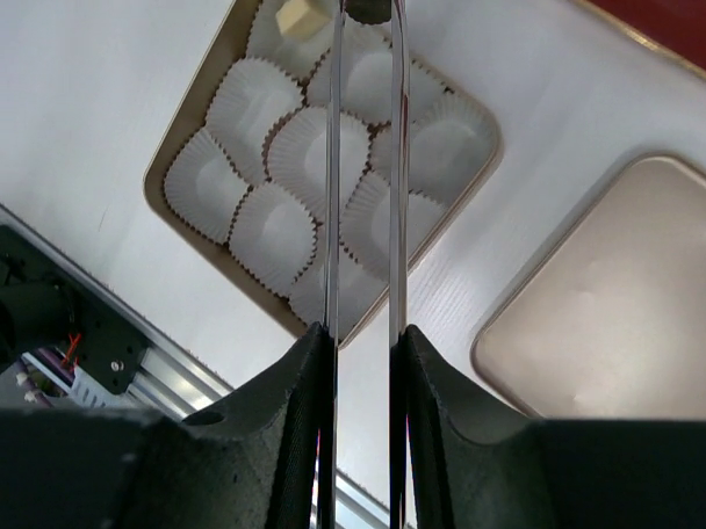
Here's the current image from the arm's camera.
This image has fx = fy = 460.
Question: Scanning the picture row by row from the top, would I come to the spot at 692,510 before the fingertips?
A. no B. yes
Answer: A. no

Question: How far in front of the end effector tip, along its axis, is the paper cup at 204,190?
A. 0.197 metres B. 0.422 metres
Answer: A. 0.197 metres

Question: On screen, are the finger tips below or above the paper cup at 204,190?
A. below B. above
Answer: A. below

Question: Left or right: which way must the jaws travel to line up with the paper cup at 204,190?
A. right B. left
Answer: B. left

